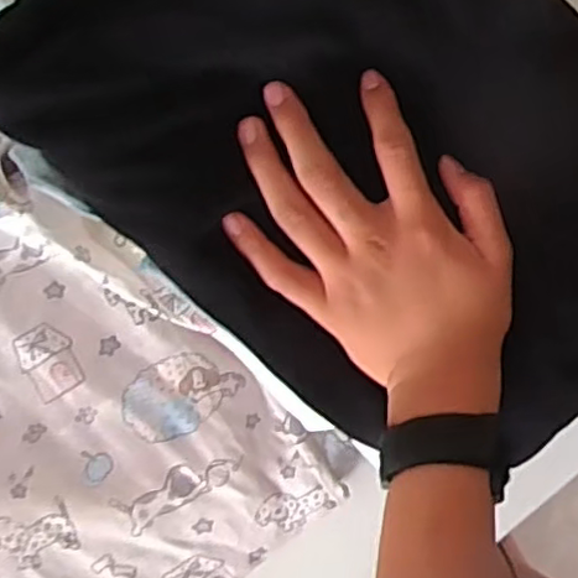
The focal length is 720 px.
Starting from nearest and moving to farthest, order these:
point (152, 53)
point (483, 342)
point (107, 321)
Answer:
point (152, 53)
point (483, 342)
point (107, 321)

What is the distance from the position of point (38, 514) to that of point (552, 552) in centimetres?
109.0

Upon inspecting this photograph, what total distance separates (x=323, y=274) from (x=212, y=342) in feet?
0.409

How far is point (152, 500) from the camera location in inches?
19.05

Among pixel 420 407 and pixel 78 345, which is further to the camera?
pixel 78 345

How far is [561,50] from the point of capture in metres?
0.341

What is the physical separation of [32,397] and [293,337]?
0.615 feet

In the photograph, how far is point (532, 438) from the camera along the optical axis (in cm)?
40.4

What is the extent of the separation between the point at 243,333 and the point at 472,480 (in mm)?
135

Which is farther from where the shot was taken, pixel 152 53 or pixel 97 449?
pixel 97 449

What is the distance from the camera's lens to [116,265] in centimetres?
44.1

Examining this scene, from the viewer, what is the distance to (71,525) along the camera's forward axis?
0.491m

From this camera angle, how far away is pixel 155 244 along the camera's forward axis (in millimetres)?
367

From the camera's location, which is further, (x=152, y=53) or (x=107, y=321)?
(x=107, y=321)

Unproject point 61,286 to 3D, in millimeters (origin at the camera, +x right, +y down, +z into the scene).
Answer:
(-133, -6, 479)

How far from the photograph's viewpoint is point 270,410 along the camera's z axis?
0.479 meters

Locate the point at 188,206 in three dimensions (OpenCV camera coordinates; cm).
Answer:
(-4.6, -4.1, 35.9)

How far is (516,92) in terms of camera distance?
0.346 m

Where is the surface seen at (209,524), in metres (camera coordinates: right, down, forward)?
(-0.043, 0.139, 0.495)

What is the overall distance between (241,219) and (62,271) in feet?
0.513

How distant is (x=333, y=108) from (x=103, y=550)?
0.995 ft

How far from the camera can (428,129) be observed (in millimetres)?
360

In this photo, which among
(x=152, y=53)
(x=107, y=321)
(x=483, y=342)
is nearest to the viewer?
(x=152, y=53)
